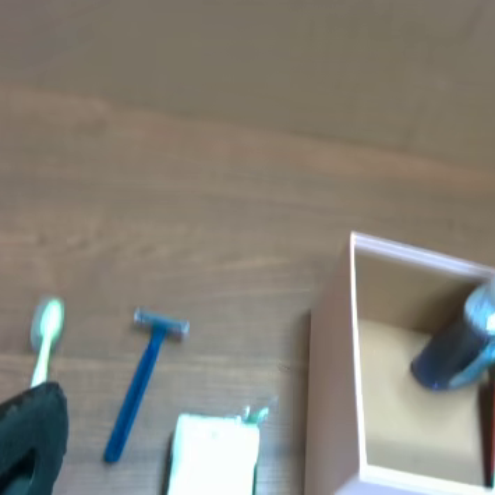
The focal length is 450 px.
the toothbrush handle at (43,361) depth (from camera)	30.9cm
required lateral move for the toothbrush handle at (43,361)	left
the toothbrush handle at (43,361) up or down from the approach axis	down
